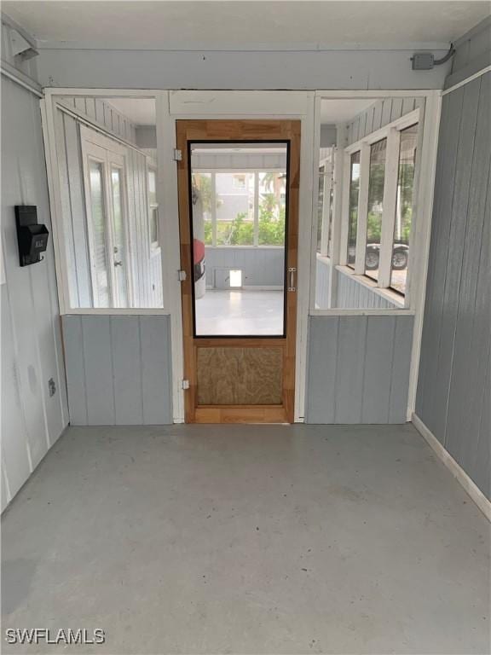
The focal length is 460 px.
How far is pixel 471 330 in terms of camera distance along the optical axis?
249 centimetres

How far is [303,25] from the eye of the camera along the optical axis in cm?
251

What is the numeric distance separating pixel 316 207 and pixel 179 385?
61.4 inches

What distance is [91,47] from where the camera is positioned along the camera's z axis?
2775 mm

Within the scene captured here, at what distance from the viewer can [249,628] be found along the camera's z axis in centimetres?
171

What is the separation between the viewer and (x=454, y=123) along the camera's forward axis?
269cm

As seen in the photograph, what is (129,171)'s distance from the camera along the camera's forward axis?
486 cm

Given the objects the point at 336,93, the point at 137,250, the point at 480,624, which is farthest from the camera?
the point at 137,250

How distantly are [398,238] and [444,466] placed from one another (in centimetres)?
210

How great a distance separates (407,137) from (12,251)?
3226mm

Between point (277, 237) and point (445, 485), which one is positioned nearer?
point (445, 485)

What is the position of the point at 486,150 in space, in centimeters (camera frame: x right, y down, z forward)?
(124, -91, 236)

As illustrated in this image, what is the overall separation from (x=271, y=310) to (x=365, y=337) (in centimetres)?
69

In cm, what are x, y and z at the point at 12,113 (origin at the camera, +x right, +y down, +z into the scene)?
(-126, -115, 246)

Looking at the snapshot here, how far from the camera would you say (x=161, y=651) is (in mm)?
1617

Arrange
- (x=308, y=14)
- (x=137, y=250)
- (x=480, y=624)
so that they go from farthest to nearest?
(x=137, y=250) > (x=308, y=14) > (x=480, y=624)

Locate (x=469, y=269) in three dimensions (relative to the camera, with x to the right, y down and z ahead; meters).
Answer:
(1.24, -0.32, 2.53)

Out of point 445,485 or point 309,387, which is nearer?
point 445,485

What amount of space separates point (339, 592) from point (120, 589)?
2.95 ft

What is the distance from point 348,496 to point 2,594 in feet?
5.55

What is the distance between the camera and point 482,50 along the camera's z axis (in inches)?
97.4

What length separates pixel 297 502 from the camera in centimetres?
246
